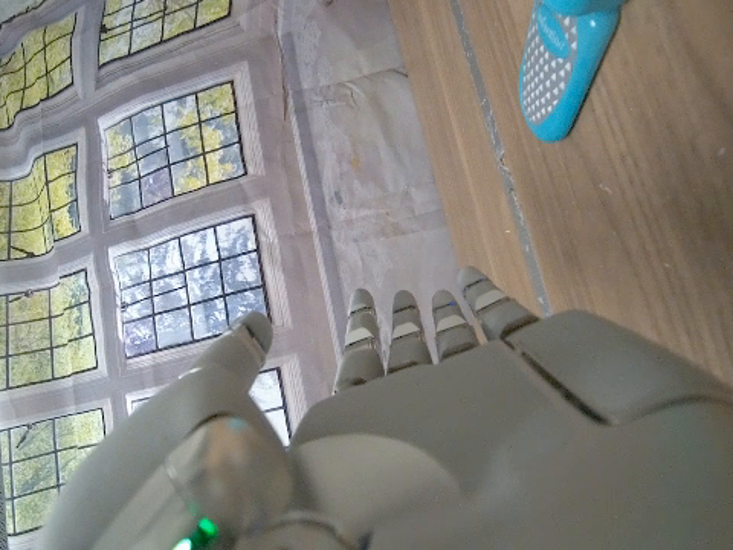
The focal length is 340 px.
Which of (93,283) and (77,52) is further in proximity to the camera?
(77,52)

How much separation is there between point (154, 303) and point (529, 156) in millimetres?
572

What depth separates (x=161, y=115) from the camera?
0.592 metres

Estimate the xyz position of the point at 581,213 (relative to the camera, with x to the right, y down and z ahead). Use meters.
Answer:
(0.114, -0.030, 0.188)

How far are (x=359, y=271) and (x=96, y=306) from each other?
0.465 m

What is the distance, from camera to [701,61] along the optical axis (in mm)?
109

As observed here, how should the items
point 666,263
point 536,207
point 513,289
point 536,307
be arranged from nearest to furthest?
point 666,263 → point 536,207 → point 536,307 → point 513,289

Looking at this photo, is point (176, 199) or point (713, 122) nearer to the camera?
point (713, 122)

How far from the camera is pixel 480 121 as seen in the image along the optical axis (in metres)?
0.296

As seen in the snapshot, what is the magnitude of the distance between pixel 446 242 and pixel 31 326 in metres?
0.763

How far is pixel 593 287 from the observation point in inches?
7.56

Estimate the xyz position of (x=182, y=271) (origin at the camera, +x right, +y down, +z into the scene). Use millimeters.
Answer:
(-304, -5, 549)

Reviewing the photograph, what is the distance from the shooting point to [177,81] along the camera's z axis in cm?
59.7

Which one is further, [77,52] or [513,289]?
[77,52]

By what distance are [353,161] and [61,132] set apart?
1.884ft

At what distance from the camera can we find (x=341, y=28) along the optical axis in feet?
1.893

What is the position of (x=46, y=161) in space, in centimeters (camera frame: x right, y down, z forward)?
(-61.3, -20.0, 63.1)

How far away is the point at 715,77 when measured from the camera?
107 mm

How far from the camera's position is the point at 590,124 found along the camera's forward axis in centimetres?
16.4

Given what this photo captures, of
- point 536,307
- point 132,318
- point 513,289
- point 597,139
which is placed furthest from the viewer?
point 132,318

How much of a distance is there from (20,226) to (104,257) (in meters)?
0.233

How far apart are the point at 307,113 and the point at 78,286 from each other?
0.493 metres

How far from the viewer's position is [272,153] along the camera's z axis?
55.6 centimetres
